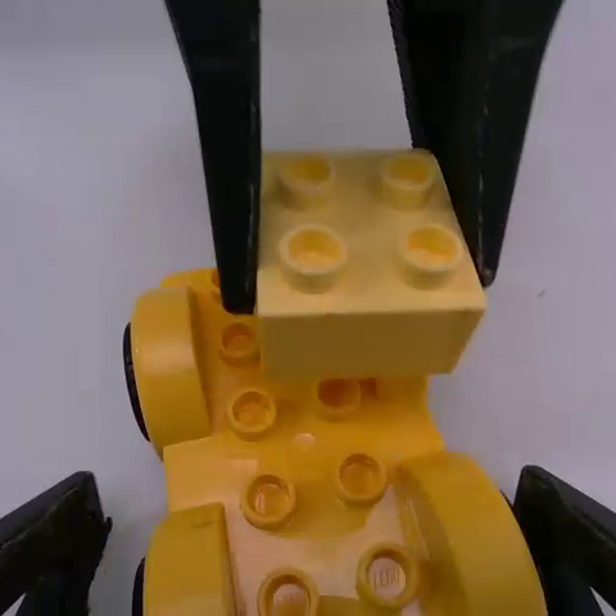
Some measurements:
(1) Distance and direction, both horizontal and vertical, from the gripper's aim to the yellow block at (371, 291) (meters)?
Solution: 0.01 to the right and 0.04 up
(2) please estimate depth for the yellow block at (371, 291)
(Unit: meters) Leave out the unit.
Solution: 0.07
